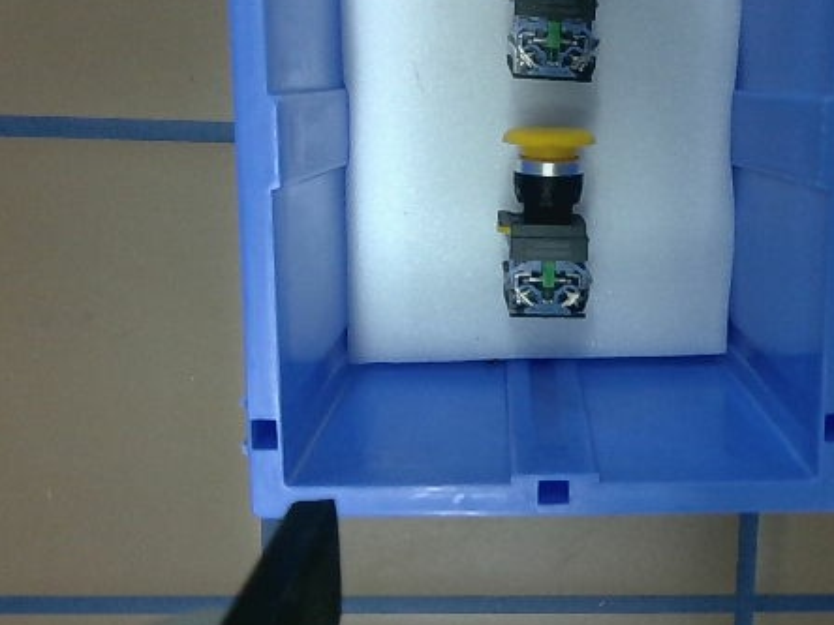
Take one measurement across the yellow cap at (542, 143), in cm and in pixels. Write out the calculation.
Physical size ≈ 3.4 cm
Edge pixels: (509, 143), (592, 143)
Size in the image = 592 - 509 = 83 px
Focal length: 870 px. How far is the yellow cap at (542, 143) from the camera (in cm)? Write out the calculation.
Distance = focal length · physical size / size in the image = 870 · 3.4 / 83 = 35.6 cm
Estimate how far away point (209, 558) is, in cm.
43.6
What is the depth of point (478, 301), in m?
0.39
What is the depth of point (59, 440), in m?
0.42
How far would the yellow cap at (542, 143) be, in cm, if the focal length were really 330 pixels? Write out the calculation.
Distance = focal length · physical size / size in the image = 330 · 3.4 / 83 = 13.5 cm
